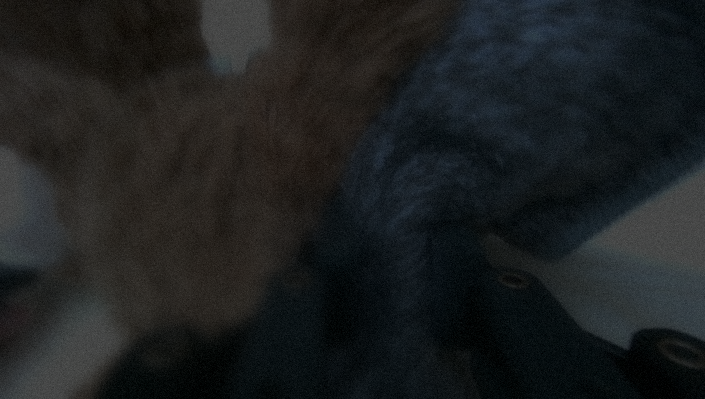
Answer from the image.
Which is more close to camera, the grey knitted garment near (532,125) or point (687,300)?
the grey knitted garment near (532,125)
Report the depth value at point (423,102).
8.2 cm
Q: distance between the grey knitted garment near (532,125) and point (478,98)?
1.4 cm
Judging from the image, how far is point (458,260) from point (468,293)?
0.8 cm
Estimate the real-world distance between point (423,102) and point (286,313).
5.3 cm
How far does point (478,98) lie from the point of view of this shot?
8.0 cm
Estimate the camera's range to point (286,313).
6.3 cm
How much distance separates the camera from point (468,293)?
7.7 cm
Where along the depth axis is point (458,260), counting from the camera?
7.5 cm
